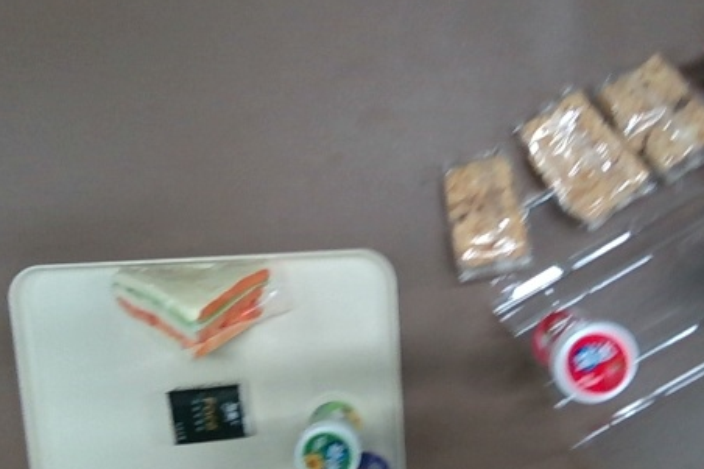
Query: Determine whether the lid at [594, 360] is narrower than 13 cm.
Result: Yes.
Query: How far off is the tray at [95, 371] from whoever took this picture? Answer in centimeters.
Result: 60.4
